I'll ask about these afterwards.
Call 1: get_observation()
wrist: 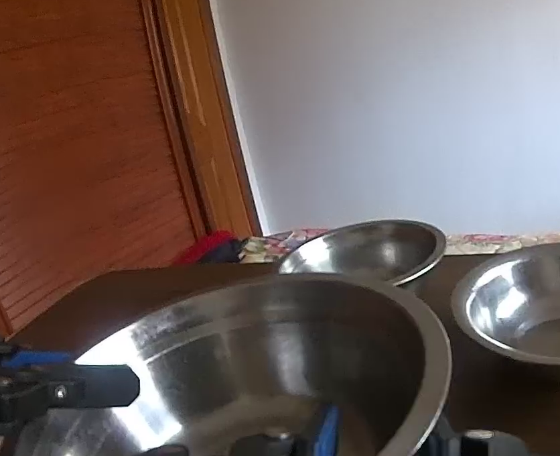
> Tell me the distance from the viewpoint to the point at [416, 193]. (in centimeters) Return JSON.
{"estimate_cm": 205.7}
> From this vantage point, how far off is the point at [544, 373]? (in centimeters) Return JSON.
{"estimate_cm": 20.2}
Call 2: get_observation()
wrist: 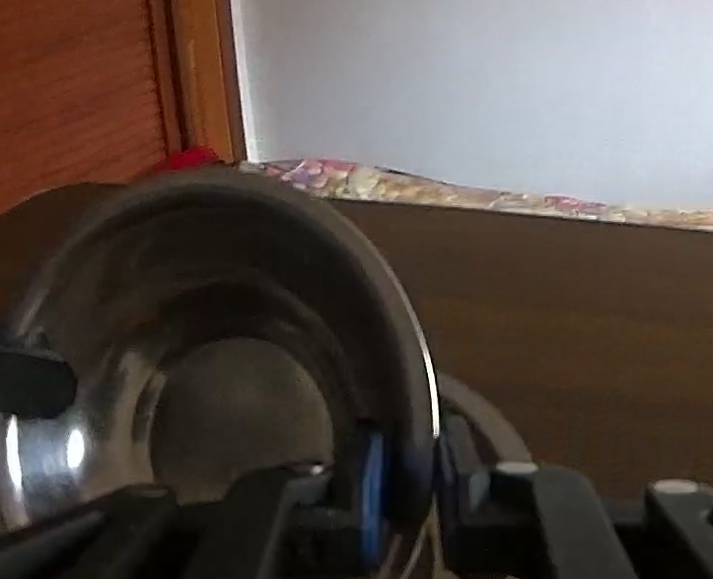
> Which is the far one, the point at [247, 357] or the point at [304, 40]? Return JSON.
{"estimate": "point at [304, 40]"}
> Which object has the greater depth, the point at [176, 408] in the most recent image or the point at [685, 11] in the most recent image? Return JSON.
{"estimate": "point at [685, 11] in the most recent image"}
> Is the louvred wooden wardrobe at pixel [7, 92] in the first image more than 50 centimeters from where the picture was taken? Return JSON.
{"estimate": true}
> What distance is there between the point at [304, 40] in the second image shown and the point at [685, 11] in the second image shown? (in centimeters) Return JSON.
{"estimate_cm": 118.1}
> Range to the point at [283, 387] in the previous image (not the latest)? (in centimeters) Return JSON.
{"estimate_cm": 18.2}
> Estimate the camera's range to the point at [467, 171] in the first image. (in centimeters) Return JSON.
{"estimate_cm": 189.8}
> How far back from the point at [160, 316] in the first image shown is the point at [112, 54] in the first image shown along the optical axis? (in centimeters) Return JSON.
{"estimate_cm": 98.1}
